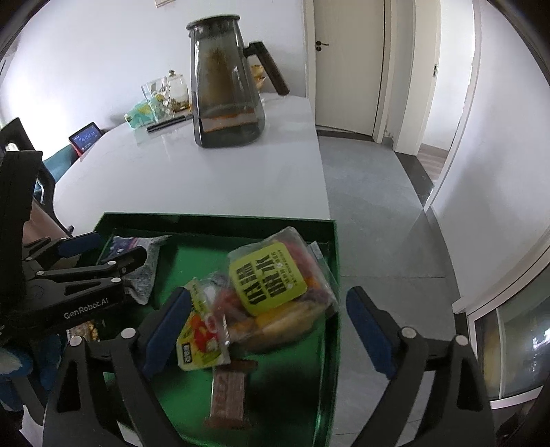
A gripper closing on the green label seen at <266, 278> needs an opening of about 4.0 centimetres.
Straight-line distance, the green label seen at <266, 278> to the green tray seen at <291, 391>: 9.9 centimetres.
The z-distance from the camera to the green tray is 12.9 centimetres.
